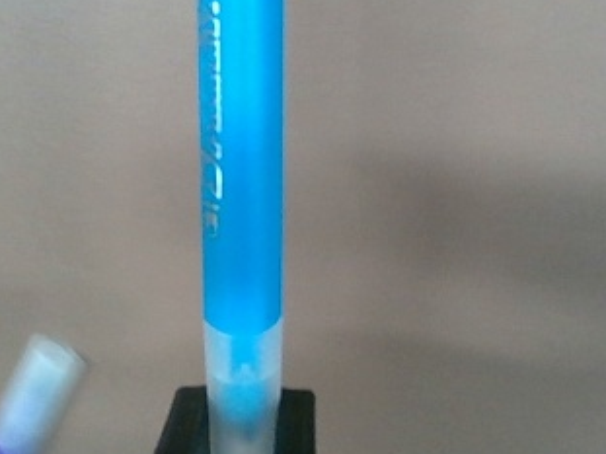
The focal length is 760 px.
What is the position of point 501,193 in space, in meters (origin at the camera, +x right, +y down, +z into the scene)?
(0.062, -0.011, 0.237)

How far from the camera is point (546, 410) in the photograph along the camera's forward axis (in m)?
0.257

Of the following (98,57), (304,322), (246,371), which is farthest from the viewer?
(304,322)

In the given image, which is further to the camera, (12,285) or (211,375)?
(12,285)

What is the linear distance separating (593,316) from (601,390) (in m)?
0.026

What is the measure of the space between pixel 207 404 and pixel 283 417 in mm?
17

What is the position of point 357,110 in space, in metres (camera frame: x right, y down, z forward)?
(0.017, -0.036, 0.230)

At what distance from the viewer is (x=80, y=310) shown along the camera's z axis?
0.247 m

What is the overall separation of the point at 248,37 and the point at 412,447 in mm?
181

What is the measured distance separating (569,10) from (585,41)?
1.1cm

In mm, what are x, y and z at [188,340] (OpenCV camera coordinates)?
(-38, 36, 250)

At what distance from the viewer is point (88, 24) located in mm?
223

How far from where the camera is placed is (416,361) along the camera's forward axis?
0.252 metres

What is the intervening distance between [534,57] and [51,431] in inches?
7.82

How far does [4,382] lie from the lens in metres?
0.254

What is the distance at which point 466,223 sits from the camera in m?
0.240

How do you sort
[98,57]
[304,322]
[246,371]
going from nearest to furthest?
1. [246,371]
2. [98,57]
3. [304,322]

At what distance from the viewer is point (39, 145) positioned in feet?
0.765

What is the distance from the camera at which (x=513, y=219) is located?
0.786ft

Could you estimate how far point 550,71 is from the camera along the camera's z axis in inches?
8.95

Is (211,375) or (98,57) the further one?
(98,57)

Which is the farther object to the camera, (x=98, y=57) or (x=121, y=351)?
(x=121, y=351)

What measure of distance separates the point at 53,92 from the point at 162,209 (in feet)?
0.161
